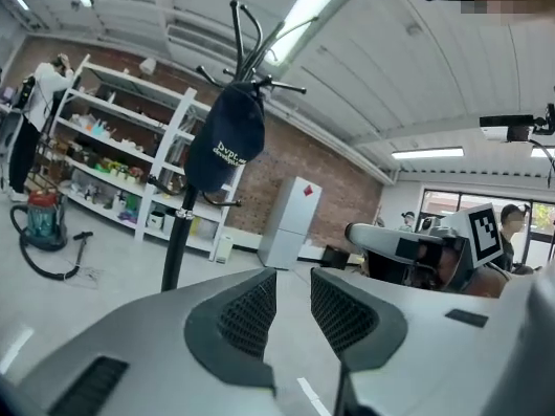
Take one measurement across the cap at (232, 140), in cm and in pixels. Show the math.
Physical size ≈ 13.5 cm
Endpoints: (204, 124), (257, 155)
Size in the image = √((257 − 204)² + (155 − 124)²) = 61 px
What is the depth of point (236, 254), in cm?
241.3
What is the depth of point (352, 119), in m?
2.681
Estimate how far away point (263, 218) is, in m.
2.800
